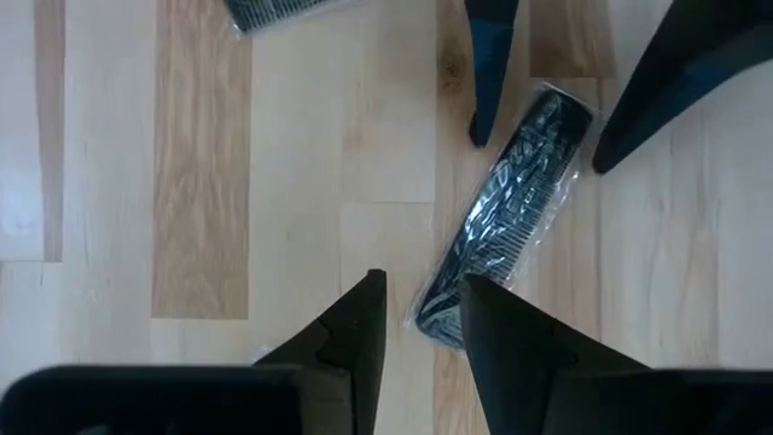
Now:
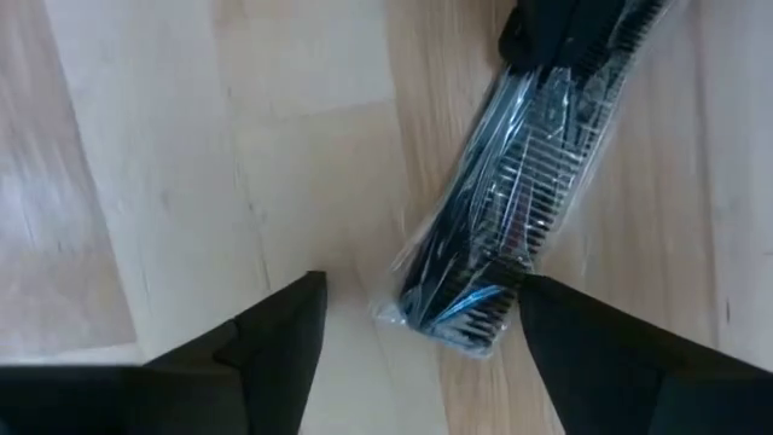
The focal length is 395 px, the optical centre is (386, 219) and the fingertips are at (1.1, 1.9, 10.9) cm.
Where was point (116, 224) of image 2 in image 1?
[254, 244]
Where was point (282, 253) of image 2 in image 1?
[351, 273]
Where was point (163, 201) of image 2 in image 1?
[287, 235]
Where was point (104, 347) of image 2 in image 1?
[226, 320]
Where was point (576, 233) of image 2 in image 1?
[525, 286]
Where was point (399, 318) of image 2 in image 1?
[414, 327]
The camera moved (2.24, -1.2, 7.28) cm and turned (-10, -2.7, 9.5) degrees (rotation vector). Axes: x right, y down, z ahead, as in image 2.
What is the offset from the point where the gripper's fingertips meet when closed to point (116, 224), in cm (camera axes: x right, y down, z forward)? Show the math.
Match in image 1: (254, 244)
Lens distortion: small
Corrected for the turn = (254, 244) rotated by (10, 2.7, -9.5) degrees = (275, 195)
Parallax in x = 275 - 116 = 159 px
Pixels from centre = 275 - 386 = -111 px
Depth = (focal length * move right - pixels from centre * move ahead) / parallax = (395 * 2.24 - (-111) * 7.28) / 159 = (884.8 - (-808.08)) / 159 = 1692.88 / 159 = 10.6 cm
Right of the camera = (x - centre x) * depth / focal length = (116 - 386) * 10.6 / 395 = -7.2 cm
Down from the camera = (y - centre y) * depth / focal length = (224 - 219) * 10.6 / 395 = 0.1 cm
From the fingertips = (right, down, depth) - fingertips = (-7.2, 0.1, 10.6) - (1.1, 1.9, 10.9) = (-8.3, -1.8, -0.3) cm
Between the fingers? no
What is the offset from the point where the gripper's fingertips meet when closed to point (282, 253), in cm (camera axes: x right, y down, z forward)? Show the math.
Match in image 1: (351, 273)
Lens distortion: small
Corrected for the turn = (351, 273) rotated by (10, 2.7, -9.5) degrees = (373, 207)
Parallax in x = 373 - 282 = 91 px
Pixels from centre = 373 - 386 = -13 px
Depth = (focal length * move right - pixels from centre * move ahead) / parallax = (395 * 2.24 - (-13) * 7.28) / 91 = (884.8 - (-94.64)) / 91 = 979.44 / 91 = 10.8 cm
Right of the camera = (x - centre x) * depth / focal length = (282 - 386) * 10.8 / 395 = -2.8 cm
Down from the camera = (y - centre y) * depth / focal length = (253 - 219) * 10.8 / 395 = 0.9 cm
From the fingertips = (right, down, depth) - fingertips = (-2.8, 0.9, 10.8) - (1.1, 1.9, 10.9) = (-3.9, -1.0, -0.1) cm
Between the fingers? maybe
